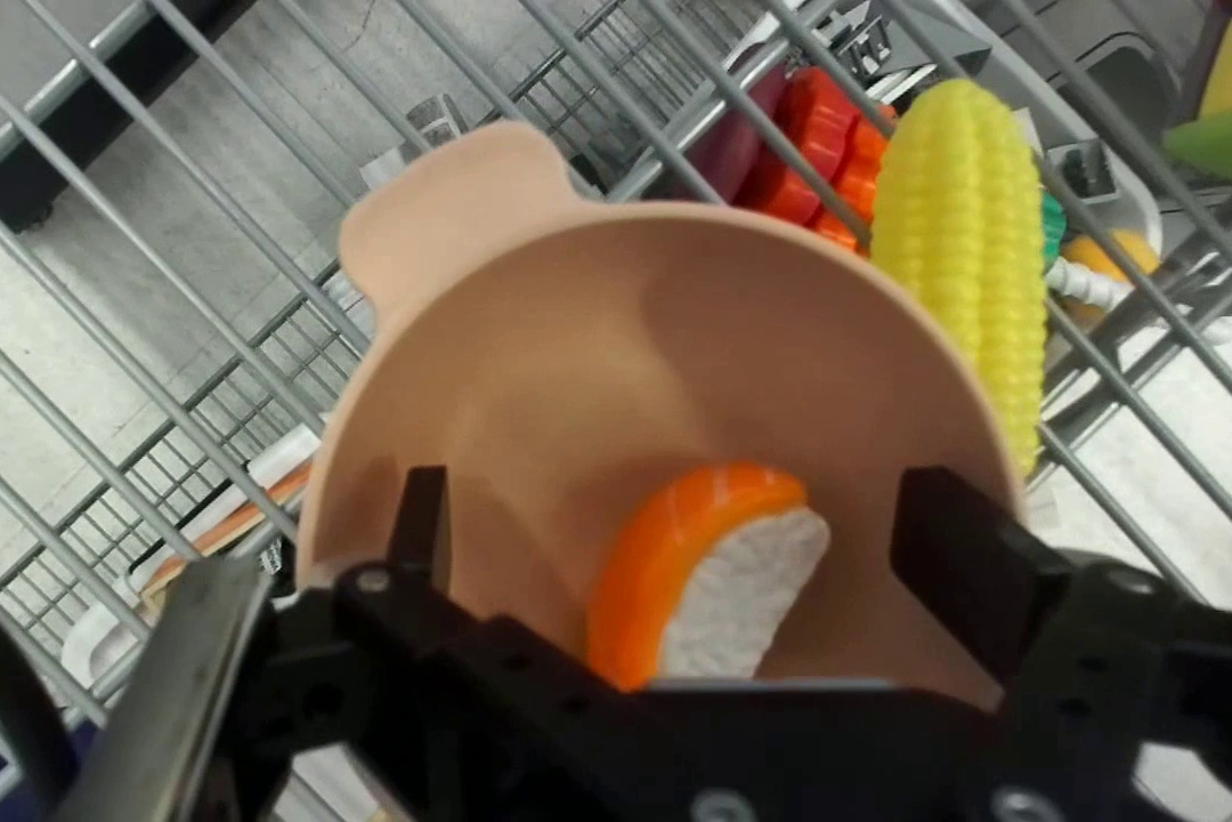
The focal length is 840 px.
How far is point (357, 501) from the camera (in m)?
0.148
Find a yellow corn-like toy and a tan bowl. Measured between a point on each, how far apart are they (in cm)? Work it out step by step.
Yellow corn-like toy: at (956, 201), depth ~ 16.1 cm
Tan bowl: at (622, 344), depth ~ 16.9 cm
Gap across the image ~ 6.9 cm
Depth gap = 16.9 - 16.1 = 0.8 cm
Straight-line distance = sqrt(gap across the image**2 + depth gap**2) = sqrt(6.9**2 + 0.8**2) = 6.9 cm
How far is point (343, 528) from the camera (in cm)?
14.4
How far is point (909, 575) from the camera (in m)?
0.157
